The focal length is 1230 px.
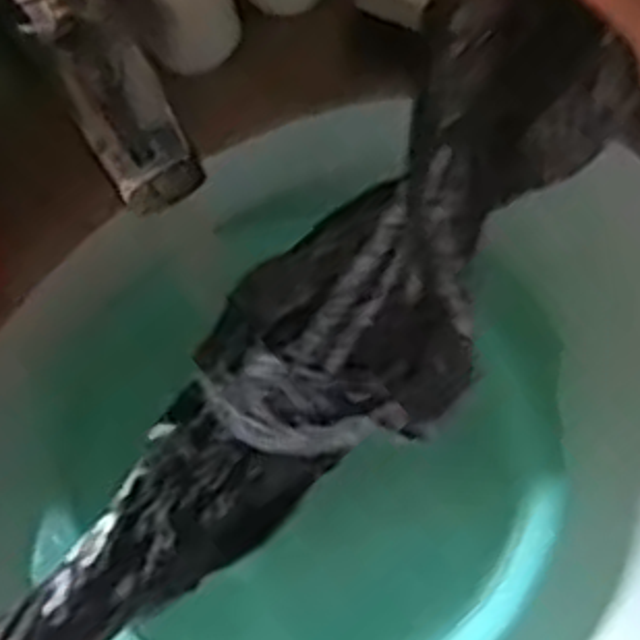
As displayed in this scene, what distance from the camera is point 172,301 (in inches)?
28.54

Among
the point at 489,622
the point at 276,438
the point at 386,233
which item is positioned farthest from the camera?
the point at 489,622

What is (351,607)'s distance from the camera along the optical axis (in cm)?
65.6

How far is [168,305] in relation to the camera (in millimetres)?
725

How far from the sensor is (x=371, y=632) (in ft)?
2.148

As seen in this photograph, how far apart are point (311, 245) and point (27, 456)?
0.276 m

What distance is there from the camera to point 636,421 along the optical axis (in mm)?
704

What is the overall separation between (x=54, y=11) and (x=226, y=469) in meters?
0.202

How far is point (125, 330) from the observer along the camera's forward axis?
2.370ft

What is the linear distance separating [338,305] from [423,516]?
0.217 m

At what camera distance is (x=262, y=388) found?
49.1 cm

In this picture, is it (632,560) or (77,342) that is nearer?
(632,560)

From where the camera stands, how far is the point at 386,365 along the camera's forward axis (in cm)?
50.7

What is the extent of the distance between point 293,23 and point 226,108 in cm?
5.2

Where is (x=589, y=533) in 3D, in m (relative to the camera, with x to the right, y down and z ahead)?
(0.145, 0.115, 0.663)

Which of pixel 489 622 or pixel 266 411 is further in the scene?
pixel 489 622

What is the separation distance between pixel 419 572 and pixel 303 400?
0.656ft

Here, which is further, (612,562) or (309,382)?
(612,562)

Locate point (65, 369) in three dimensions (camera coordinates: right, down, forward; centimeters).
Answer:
(-14.4, 2.8, 71.5)

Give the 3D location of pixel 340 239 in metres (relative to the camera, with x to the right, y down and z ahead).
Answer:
(0.008, -0.033, 0.496)

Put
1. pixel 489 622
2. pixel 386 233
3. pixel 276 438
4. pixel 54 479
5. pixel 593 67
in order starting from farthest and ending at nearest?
pixel 54 479 → pixel 489 622 → pixel 276 438 → pixel 386 233 → pixel 593 67

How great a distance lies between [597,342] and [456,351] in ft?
0.890

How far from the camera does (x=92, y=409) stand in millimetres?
719
